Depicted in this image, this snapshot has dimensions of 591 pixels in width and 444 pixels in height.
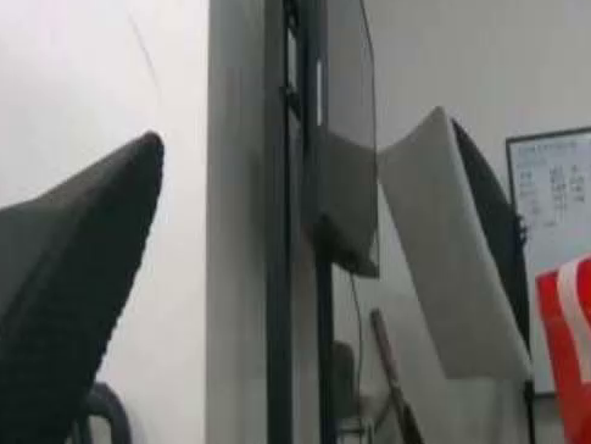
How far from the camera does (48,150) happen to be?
3.855 ft

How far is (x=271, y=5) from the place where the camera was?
1232 millimetres

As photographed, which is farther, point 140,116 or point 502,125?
point 502,125

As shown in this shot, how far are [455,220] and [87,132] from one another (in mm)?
1187

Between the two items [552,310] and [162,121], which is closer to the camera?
[552,310]

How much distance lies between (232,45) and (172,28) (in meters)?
0.144

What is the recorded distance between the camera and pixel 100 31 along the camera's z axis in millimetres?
1178

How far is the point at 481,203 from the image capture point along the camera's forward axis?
1.936 meters

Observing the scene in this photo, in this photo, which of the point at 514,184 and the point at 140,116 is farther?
the point at 514,184

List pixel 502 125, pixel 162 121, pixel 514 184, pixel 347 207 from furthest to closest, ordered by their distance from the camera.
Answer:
pixel 502 125, pixel 514 184, pixel 347 207, pixel 162 121

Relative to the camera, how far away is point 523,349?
1.871 meters

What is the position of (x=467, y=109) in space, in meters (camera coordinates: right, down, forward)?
(0.969, -0.473, 3.234)

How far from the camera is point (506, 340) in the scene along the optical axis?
75.08 inches

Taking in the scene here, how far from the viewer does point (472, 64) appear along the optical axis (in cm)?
326.5

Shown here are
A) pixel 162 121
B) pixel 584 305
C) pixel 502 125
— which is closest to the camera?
pixel 584 305

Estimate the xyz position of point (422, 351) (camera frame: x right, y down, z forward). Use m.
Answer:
(0.653, 0.495, 3.027)

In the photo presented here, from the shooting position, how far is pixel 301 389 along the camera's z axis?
5.371ft

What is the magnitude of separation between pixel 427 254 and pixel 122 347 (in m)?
1.279

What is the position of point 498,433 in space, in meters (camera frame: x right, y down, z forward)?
(1.000, 0.776, 2.880)

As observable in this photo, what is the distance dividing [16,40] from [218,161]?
1.485ft

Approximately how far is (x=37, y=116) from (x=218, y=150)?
35.5 cm

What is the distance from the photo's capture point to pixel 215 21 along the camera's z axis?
45.55 inches

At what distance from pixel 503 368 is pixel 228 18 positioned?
1310 millimetres
